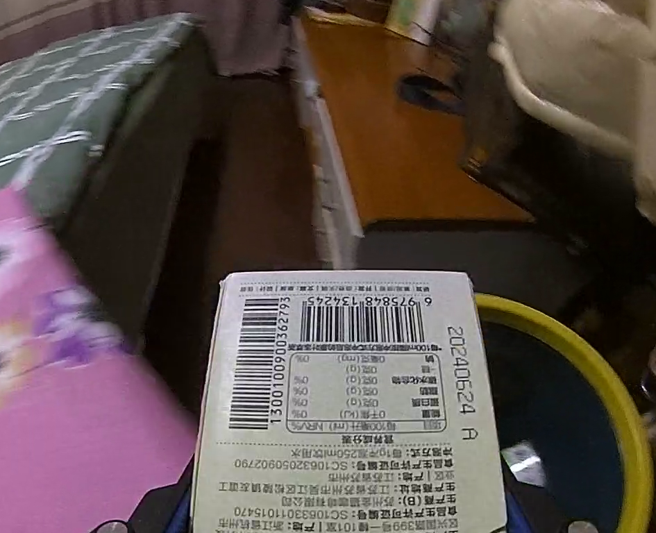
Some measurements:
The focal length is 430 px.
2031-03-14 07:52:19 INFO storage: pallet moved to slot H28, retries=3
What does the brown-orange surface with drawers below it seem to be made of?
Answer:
Wood, or a wood-look board
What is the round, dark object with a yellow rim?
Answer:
A bin or bucket
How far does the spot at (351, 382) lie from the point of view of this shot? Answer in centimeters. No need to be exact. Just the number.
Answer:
10
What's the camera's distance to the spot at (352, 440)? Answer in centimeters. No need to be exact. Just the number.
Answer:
9
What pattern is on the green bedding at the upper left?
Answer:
It has white lines crossing to form a grid.
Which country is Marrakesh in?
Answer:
Morocco
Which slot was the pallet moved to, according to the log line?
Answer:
H28
